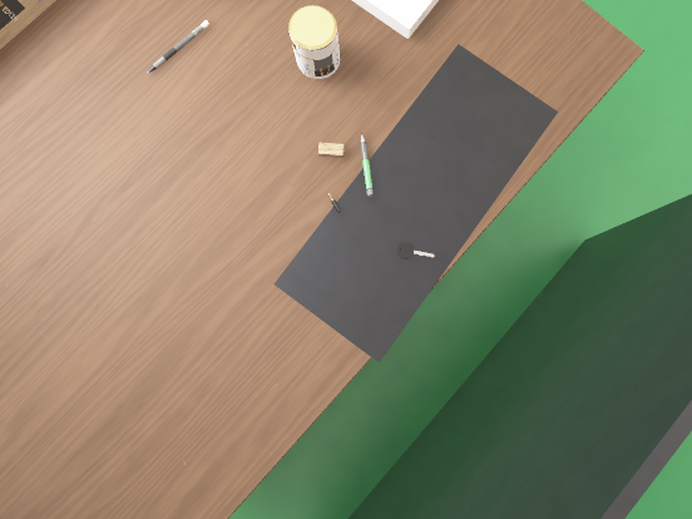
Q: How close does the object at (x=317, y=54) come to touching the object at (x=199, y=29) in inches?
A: Around 6 inches
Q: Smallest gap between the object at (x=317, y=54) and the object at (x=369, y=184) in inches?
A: Around 5 inches
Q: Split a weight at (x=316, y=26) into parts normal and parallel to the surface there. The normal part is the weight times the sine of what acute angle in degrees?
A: Around 90 degrees
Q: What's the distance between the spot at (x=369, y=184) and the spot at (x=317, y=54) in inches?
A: Around 9 inches
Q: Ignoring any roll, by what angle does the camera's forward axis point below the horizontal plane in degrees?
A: Around 82 degrees
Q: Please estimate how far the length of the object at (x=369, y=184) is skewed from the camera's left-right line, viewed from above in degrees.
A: Around 83 degrees
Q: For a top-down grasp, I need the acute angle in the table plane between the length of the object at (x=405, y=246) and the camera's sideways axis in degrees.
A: Around 12 degrees
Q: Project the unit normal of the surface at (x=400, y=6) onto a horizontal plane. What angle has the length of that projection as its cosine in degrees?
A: Around 90 degrees
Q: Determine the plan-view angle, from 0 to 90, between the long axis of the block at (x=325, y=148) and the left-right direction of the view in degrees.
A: Around 4 degrees
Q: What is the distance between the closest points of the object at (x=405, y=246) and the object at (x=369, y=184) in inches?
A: Around 4 inches
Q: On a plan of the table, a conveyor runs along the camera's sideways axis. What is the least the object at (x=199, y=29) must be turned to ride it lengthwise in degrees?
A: Around 44 degrees
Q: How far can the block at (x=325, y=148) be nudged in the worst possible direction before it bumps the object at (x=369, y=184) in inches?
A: Around 1 inch
